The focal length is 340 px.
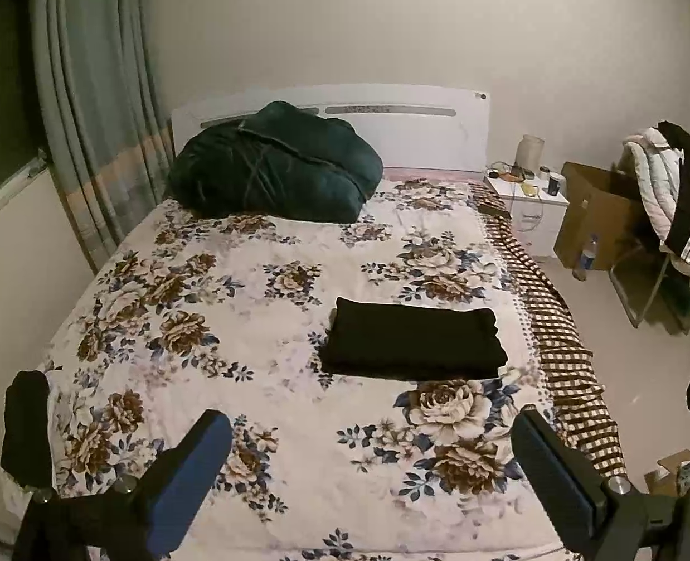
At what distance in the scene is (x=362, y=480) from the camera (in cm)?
58.3

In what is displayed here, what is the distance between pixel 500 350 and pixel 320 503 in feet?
1.722

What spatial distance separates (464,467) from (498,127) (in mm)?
1735

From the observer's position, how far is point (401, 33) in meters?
1.385

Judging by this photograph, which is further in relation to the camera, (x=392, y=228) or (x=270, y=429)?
(x=392, y=228)

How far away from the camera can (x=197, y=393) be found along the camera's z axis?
74.8cm

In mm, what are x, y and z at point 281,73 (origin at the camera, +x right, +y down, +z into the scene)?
(-352, -1100, 1562)

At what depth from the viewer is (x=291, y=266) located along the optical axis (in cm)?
111.3

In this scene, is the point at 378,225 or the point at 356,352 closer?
the point at 356,352

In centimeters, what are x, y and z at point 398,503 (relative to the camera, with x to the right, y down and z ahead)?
(9.5, 41.8, 54.0)

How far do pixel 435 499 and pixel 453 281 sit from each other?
65.6 cm

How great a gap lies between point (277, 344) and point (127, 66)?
1.638 m

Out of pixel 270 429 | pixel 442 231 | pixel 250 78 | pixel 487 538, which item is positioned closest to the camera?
pixel 487 538

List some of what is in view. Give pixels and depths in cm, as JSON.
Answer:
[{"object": "black garment", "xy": [414, 343], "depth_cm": 80.0}, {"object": "bed", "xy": [254, 491], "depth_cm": 57.6}]

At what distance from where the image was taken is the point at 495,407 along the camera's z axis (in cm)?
66.9

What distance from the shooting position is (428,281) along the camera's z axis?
3.369 feet

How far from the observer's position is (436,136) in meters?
1.650

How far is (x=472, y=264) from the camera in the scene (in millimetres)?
1080
